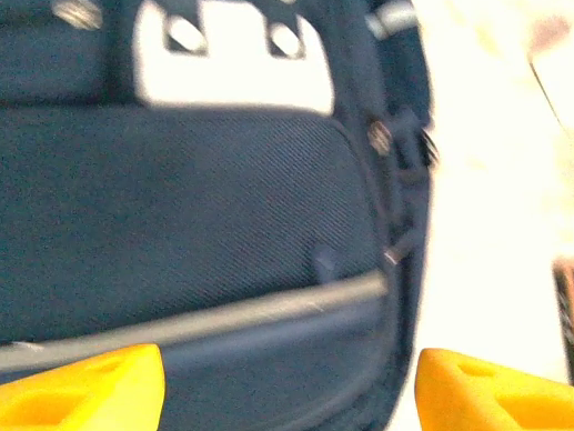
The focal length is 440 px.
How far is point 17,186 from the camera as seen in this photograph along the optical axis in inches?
7.49

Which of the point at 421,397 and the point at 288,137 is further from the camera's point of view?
the point at 288,137

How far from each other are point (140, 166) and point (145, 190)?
0.01 m

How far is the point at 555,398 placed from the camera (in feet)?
0.23

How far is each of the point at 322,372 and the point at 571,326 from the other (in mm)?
264

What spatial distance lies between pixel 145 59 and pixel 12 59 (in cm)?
5.9

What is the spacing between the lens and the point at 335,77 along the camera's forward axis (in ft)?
0.88

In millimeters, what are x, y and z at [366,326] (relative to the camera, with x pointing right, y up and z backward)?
(43, -60, -237)

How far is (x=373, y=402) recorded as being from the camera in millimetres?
235

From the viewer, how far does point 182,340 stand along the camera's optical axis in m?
0.20

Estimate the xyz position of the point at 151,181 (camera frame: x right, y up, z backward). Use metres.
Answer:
(-0.066, 0.017, -0.212)

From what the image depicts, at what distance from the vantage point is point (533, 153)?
40.1 centimetres

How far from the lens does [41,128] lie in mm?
197

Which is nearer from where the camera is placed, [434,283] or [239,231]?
[239,231]

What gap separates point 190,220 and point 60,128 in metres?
0.07

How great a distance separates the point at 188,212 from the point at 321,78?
11.5 centimetres

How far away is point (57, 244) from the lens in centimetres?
19.1

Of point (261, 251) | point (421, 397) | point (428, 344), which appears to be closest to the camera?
point (421, 397)

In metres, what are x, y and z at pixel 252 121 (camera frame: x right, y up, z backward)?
(-0.019, 0.051, -0.236)

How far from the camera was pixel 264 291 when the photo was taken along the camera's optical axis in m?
0.22

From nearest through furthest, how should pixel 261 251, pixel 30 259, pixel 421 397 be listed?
pixel 421 397
pixel 30 259
pixel 261 251

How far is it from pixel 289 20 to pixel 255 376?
0.20 metres

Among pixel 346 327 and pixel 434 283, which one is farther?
pixel 434 283
